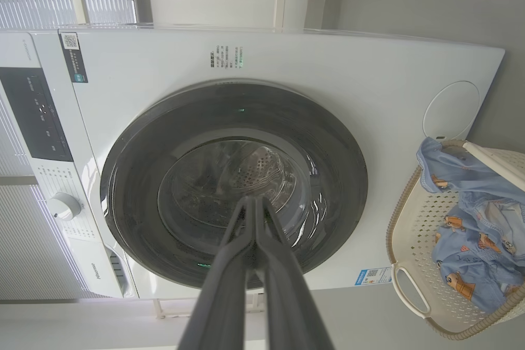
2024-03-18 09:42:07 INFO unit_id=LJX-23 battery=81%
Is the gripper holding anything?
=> No, the gripper doesn't appear to be holding anything.
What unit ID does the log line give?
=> LJX-23
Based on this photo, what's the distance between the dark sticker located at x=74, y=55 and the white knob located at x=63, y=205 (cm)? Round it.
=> ~27 cm
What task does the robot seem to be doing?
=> Doing the laundry
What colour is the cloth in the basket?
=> The cloth is mostly light blue, with some orange-brown patches.
